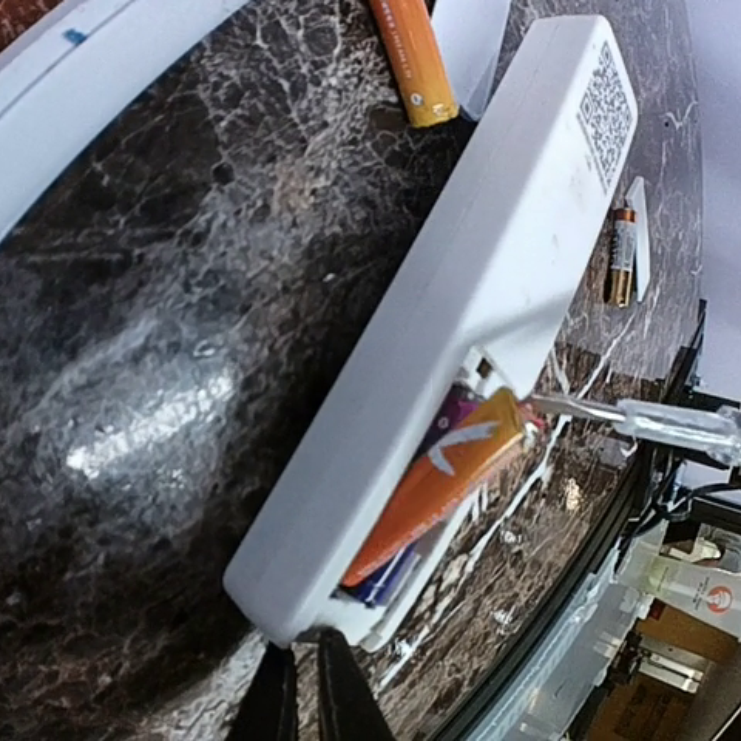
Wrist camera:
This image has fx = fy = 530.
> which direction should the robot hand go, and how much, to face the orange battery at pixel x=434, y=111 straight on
Jog 0.024 m right and 0.096 m up.
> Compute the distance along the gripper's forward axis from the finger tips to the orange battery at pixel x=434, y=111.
The orange battery at pixel x=434, y=111: 0.042 m.
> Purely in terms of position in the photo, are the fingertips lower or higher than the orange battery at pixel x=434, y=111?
In the photo, the fingertips appear lower than the orange battery at pixel x=434, y=111.
